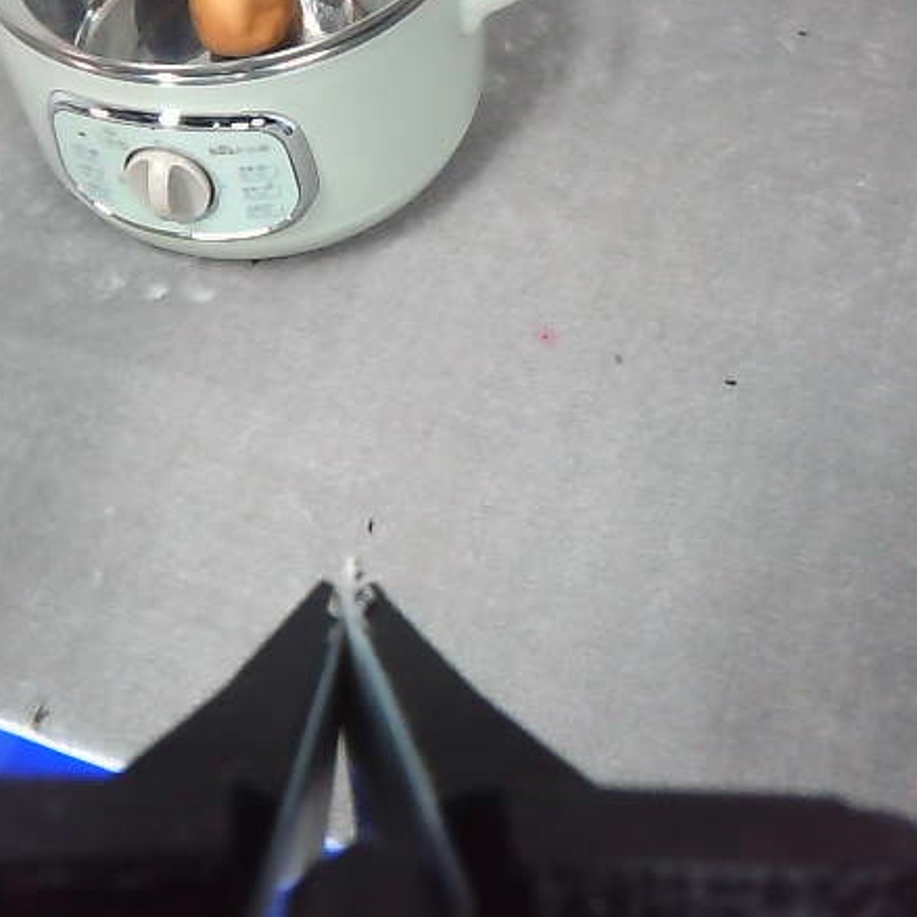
Prompt: With the least rotation, the arm should get the pot @ <280, 151> off the edge of the image. Should the camera yaw left or right?
Response: right

Prompt: Would nudging the camera leftward bring the pot @ <280, 151> closer to the middle of the view?
Response: yes

Prompt: To find the knob in a copy of this photo rotated 180 degrees, should you look on the left or right?
Response: right

Prompt: Swinging the camera right or left would put the knob closer to the centre of view. Which is it?
Response: left

